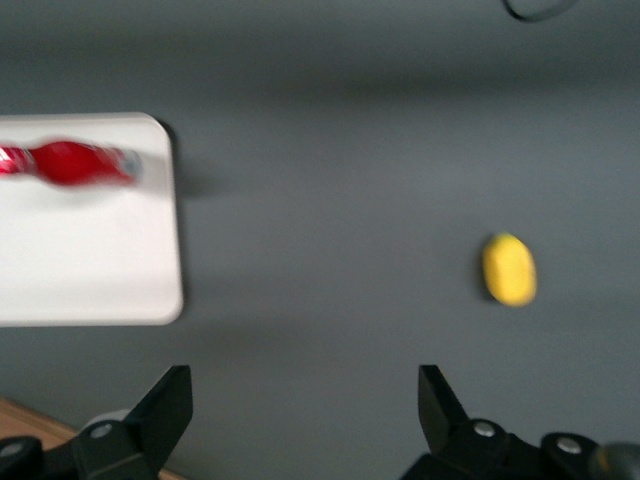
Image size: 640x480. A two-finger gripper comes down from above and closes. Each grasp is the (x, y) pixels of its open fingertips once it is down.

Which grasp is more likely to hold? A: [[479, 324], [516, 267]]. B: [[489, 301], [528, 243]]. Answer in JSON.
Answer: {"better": "B", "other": "finger_hits_object"}

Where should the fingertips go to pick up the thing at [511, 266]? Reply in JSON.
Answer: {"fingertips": [[472, 275], [535, 261]]}

